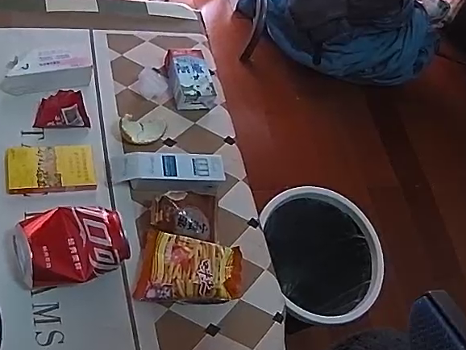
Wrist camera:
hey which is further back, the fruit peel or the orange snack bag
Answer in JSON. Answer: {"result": "fruit peel"}
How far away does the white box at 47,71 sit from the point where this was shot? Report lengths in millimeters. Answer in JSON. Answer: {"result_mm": 593}
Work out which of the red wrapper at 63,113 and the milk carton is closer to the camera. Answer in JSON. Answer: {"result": "red wrapper"}
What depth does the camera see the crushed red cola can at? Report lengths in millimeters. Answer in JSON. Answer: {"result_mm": 470}
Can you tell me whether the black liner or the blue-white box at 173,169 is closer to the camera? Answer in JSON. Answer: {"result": "blue-white box"}
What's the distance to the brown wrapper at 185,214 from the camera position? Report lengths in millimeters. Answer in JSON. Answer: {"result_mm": 554}
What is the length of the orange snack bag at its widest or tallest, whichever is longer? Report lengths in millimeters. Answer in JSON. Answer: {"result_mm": 111}
